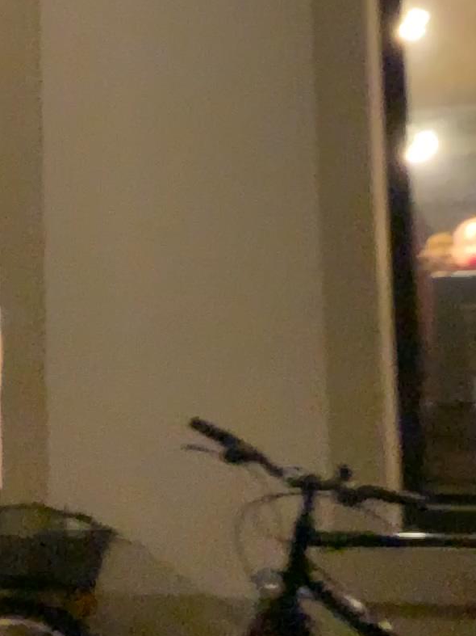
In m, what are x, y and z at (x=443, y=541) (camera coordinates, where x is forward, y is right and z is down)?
(3.19, 0.49, 0.54)

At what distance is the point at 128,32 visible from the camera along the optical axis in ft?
12.3

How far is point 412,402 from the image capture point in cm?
370

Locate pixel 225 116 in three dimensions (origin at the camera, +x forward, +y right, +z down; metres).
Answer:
(3.66, -0.04, -0.57)

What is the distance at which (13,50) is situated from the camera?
3869 mm

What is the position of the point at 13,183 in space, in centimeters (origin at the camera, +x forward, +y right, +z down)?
(389, -68, -40)

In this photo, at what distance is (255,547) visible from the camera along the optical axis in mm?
3602

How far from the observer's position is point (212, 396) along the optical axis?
3656mm

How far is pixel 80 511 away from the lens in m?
3.80

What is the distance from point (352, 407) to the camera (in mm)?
3533

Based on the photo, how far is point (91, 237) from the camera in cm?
377

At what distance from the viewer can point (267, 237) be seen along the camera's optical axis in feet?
11.9
